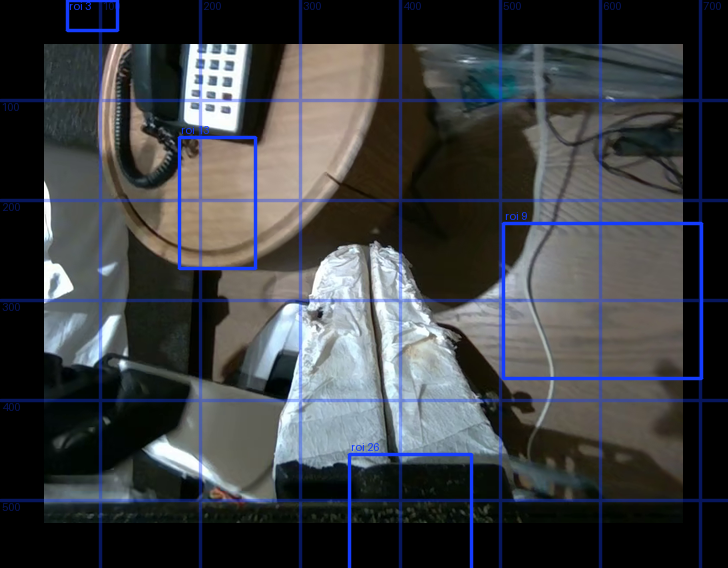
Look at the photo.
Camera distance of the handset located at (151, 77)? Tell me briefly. Depth: 0.416m.
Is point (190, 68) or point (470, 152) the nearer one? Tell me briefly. point (190, 68)
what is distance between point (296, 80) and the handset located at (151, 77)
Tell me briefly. About 0.152m apart.
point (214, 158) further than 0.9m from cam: no
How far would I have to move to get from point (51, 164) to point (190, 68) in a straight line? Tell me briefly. Straight line: 0.515m.
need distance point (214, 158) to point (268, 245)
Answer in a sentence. It comes to 0.129m.
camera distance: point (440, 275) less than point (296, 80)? no
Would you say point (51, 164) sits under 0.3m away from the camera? no
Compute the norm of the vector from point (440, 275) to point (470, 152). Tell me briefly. Close to 0.275m.
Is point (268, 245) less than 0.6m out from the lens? yes
